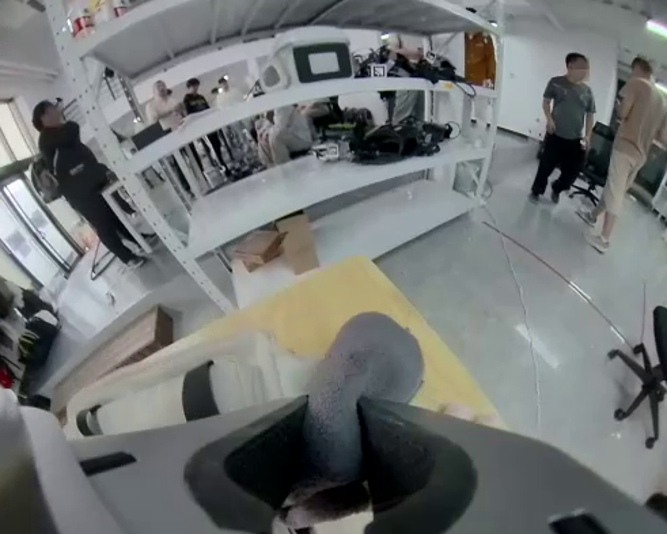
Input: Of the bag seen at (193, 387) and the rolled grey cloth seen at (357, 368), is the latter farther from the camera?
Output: no
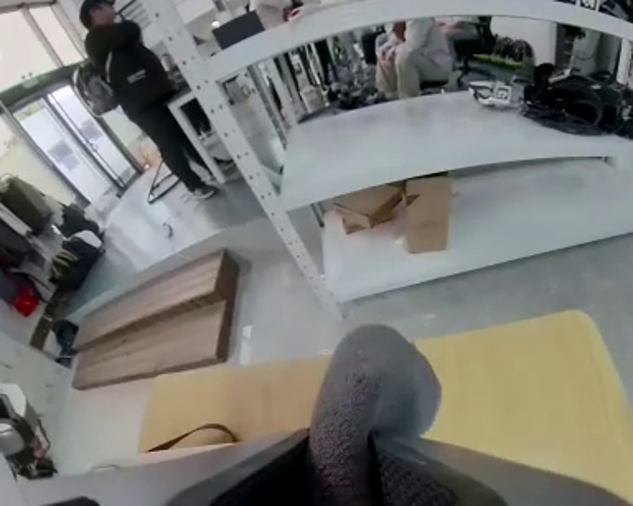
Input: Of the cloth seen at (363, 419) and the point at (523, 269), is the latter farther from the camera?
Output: yes
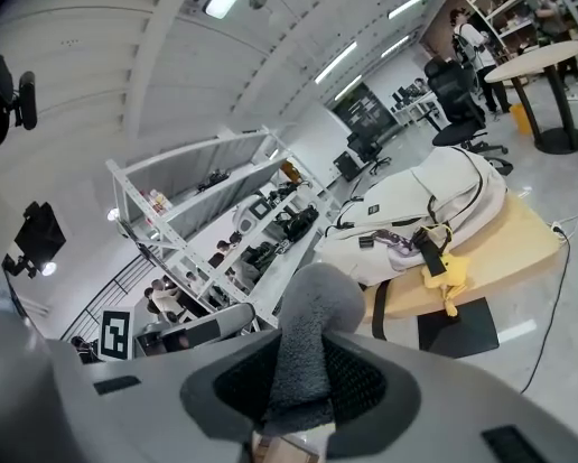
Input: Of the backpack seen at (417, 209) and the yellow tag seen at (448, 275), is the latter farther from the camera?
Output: no
